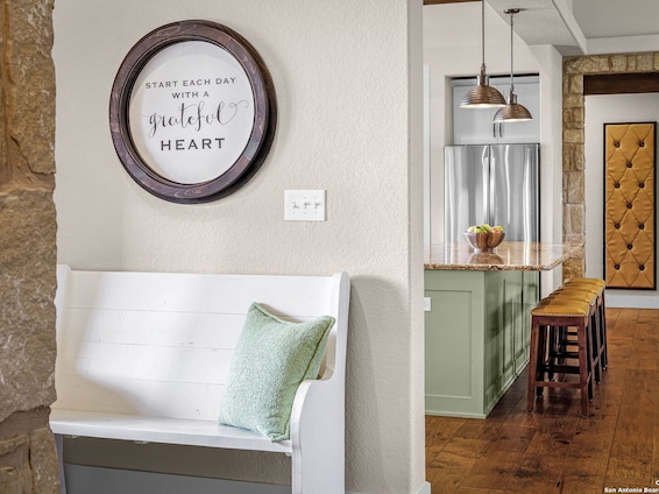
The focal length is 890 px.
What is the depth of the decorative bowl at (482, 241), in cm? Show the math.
Endpoints: (464, 236), (505, 236)
True size ≈ 26.4 cm
Apparent size = 505 - 464 = 41 px
Depth = focal length · true size / apparent size = 890 · 26.4 / 41 = 573.1 cm
